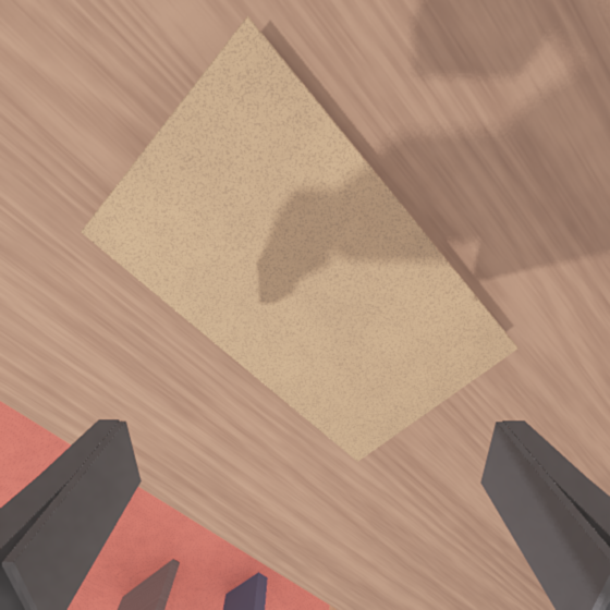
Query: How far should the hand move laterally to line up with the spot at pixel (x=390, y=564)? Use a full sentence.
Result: The side offset from the fingertips to the spot at pixel (x=390, y=564) works out to 8.6 cm right.
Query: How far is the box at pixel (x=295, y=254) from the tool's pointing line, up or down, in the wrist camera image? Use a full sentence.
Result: The TCP, moving up or down in the tool frame to center on the box, needs to go 3.6 cm up.
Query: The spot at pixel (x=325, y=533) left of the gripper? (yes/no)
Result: No.
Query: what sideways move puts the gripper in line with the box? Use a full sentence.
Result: Taken left-right from the claw, the box is located 0.8 cm left.
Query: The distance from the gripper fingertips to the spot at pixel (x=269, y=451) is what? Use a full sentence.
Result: Measured at the fingertips, my distance to the spot at pixel (x=269, y=451) is 20.0 cm.
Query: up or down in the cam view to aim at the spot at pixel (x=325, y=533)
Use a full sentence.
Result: In the wrist camera image, pointing straight at the spot at pixel (x=325, y=533) requires the gripper to move down.
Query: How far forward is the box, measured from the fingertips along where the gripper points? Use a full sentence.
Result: Only counting the approach direction, the box is forward of the fingertip plane by 10.9 cm.
